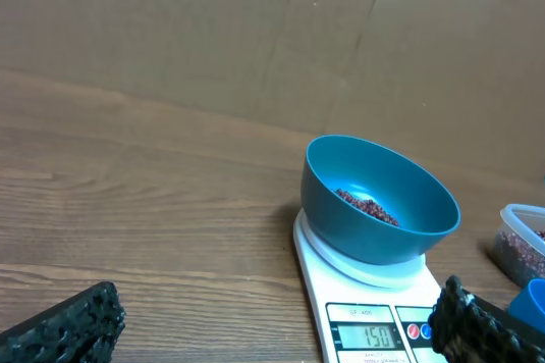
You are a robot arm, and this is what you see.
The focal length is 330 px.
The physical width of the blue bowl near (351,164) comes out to 14 cm.
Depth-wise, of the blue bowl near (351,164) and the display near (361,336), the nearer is the display.
